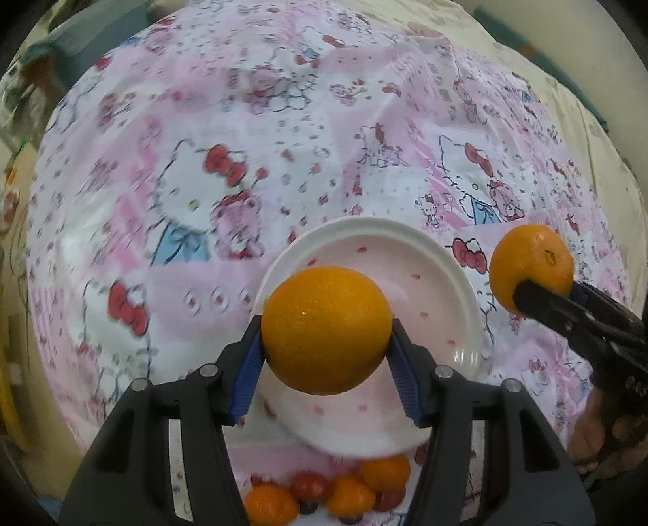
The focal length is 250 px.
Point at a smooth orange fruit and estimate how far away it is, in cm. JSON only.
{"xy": [327, 320], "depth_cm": 9.0}
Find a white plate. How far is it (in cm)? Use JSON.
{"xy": [426, 287], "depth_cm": 22.0}
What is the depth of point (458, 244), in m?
0.239
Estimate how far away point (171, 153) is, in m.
0.201
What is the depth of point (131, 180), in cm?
17.7
